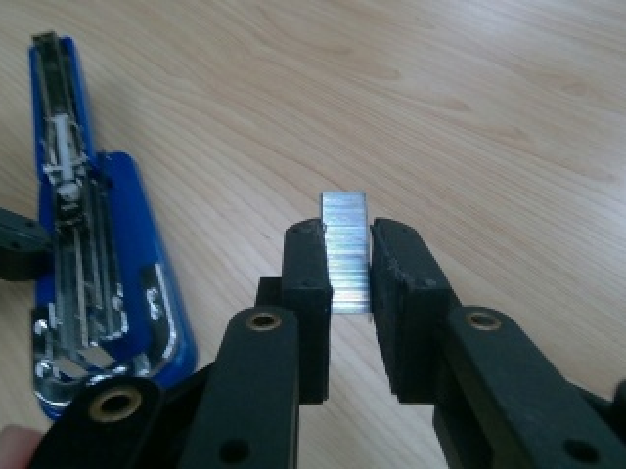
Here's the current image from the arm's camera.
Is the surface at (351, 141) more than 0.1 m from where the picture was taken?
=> yep
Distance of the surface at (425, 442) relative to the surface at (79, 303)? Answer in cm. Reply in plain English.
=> The vector from the surface at (79, 303) to the surface at (425, 442) has a length of 13.5 cm.
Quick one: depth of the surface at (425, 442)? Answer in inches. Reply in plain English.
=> The camera sees the surface at (425, 442) at a depth of 5.8 in.
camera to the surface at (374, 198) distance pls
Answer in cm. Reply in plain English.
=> The z-distance from the camera to the surface at (374, 198) is 21.4 cm.
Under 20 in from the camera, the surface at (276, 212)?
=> yep
